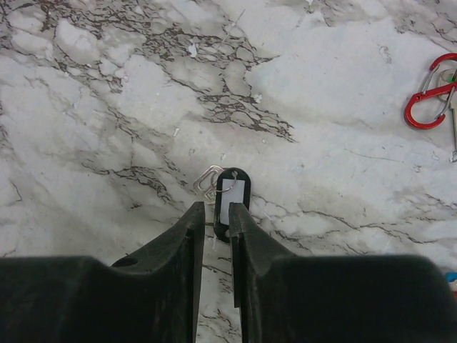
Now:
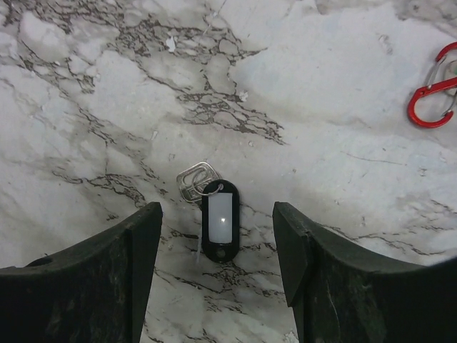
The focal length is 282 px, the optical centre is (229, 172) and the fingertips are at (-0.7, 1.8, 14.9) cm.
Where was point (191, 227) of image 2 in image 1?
[208, 216]
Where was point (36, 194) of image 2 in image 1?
[66, 183]
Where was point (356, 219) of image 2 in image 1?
[358, 210]
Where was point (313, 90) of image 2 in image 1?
[321, 94]
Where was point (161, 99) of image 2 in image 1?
[183, 99]
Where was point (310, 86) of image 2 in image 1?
[318, 90]
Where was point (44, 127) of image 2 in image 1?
[75, 123]
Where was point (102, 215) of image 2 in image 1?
[127, 204]
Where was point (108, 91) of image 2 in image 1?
[135, 91]
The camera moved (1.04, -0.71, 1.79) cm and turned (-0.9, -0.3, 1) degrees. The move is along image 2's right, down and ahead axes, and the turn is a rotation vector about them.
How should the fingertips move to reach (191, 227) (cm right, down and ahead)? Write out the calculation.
Match in image 1: (208, 216)
Lens distortion: small
Without the rotation = (208, 216) rotated by (0.9, 0.3, -1) degrees = (210, 212)
Shift in x = 210 - 191 = 19 px
Pixels from centre = 210 - 229 = -19 px
Depth = (focal length * move right - pixels from centre * move ahead) / shift = (282 * 1.04 - (-19) * 1.79) / 19 = (293.28 - (-34.01)) / 19 = 327.29 / 19 = 17.2 cm
Right of the camera = (x - centre x) * depth / focal length = (191 - 229) * 17.2 / 282 = -2.3 cm
Down from the camera = (y - centre y) * depth / focal length = (227 - 172) * 17.2 / 282 = 3.4 cm
From the fingertips = (right, down, depth) - fingertips = (-2.3, 3.4, 17.2) - (-0.7, 1.8, 14.9) = (-1.6, 1.6, 2.3) cm
Is that point where the fingertips would close? no
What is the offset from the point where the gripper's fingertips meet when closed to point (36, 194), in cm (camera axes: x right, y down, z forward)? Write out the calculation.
Match in image 1: (66, 183)
Lens distortion: small
Without the rotation = (66, 183) rotated by (0.9, 0.3, -1) degrees = (68, 181)
Shift in x = 68 - 36 = 32 px
Pixels from centre = 68 - 229 = -161 px
Depth = (focal length * move right - pixels from centre * move ahead) / shift = (282 * 1.04 - (-161) * 1.79) / 32 = (293.28 - (-288.19)) / 32 = 581.47 / 32 = 18.2 cm
Right of the camera ~ -12.7 cm
Down from the camera ~ 1.4 cm
From the fingertips = (right, down, depth) - fingertips = (-12.7, 1.4, 18.2) - (-0.7, 1.8, 14.9) = (-12.0, -0.4, 3.3) cm
Is that point where the fingertips would close? no
